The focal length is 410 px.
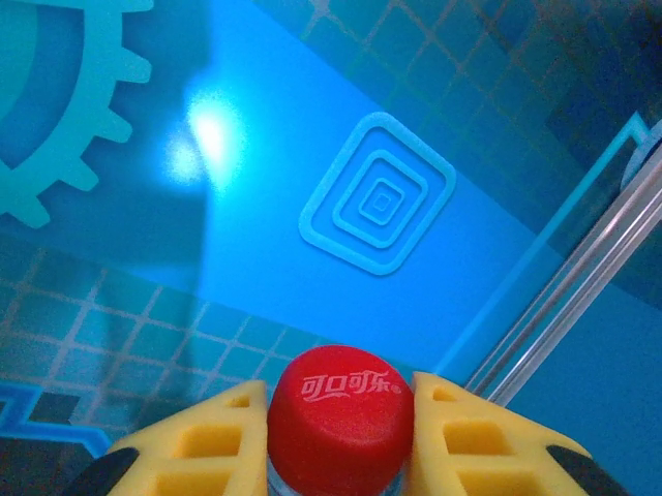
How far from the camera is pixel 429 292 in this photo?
0.402 meters

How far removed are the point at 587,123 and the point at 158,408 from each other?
463 mm

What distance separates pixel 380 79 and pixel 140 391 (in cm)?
30.3

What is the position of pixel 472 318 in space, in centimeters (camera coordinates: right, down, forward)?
(15.4, 7.4, 44.6)

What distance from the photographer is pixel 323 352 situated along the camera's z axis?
0.091 m

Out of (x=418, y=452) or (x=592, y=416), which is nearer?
(x=418, y=452)

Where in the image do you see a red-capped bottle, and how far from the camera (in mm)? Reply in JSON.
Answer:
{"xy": [341, 426], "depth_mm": 75}

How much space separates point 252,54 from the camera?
245 mm

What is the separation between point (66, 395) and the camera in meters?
0.299

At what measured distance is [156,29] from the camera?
0.727 feet

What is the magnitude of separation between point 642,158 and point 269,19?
0.420m

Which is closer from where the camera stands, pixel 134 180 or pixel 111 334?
pixel 134 180

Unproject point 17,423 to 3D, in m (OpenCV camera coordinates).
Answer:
(-0.231, 0.125, 0.293)

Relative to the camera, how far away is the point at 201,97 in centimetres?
24.6

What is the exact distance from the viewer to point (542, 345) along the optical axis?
463 millimetres

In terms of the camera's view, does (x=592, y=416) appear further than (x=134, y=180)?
Yes

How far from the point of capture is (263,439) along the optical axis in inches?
2.57

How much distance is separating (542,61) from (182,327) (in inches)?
14.11
